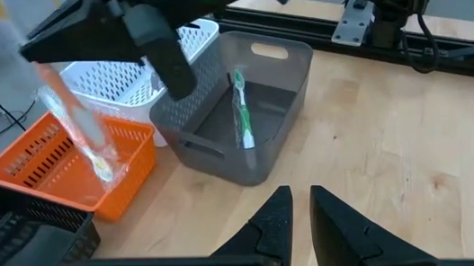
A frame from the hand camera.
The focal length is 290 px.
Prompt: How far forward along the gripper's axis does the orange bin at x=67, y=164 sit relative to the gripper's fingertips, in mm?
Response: About 245 mm

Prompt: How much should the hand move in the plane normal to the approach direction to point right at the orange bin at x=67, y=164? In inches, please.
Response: 10.9 in left, 3.7 in down

